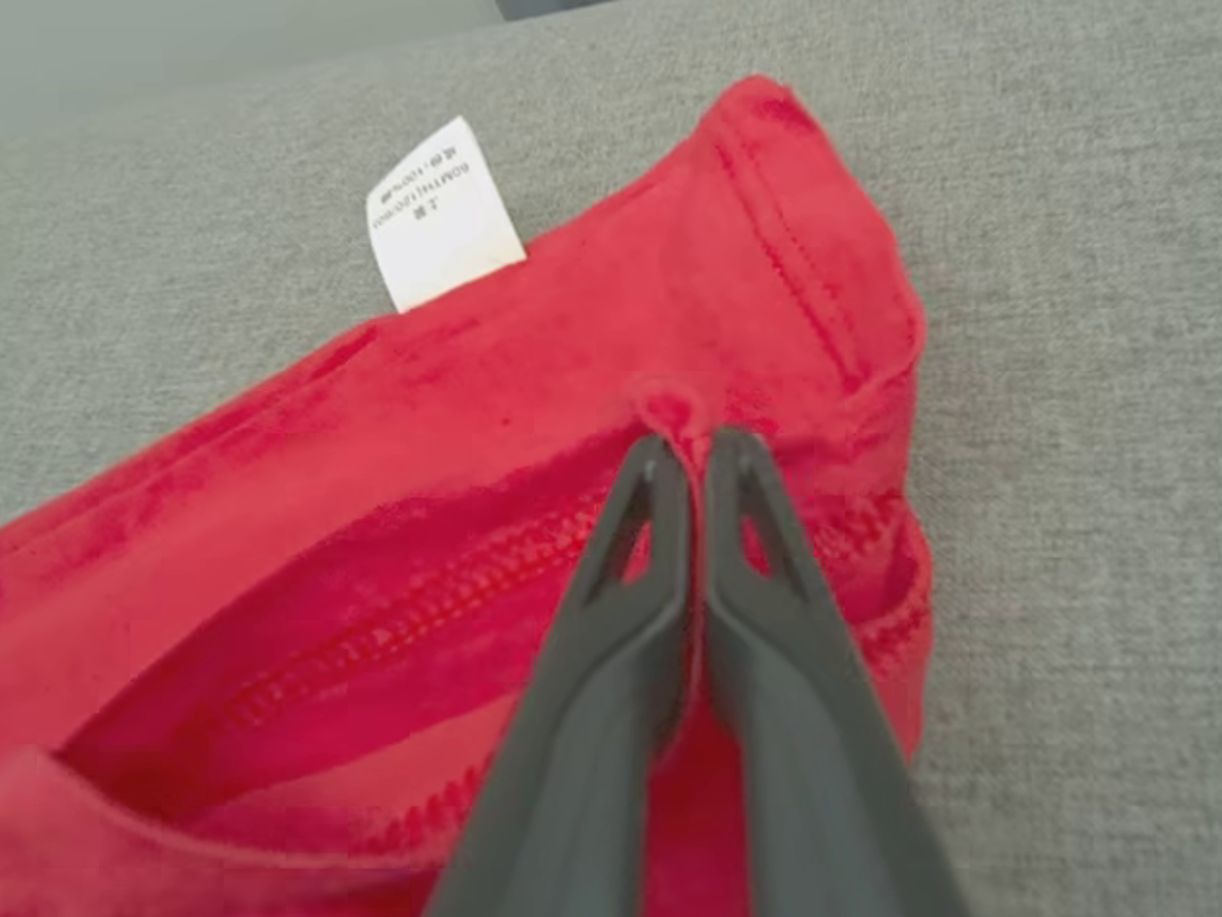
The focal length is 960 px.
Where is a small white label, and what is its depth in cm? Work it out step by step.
Pixel: (438, 224)
Edges: (372, 239), (494, 187)
Apparent size = sqrt((494 - 372)^2 + (239 - 187)^2) = 133 px
Real size: about 2.5 cm
Depth = focal length * real size / apparent size = 960 * 2.5 / 133 = 18.0 cm
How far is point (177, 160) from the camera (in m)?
0.275
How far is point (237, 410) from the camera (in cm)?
18.0
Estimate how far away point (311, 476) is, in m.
0.165
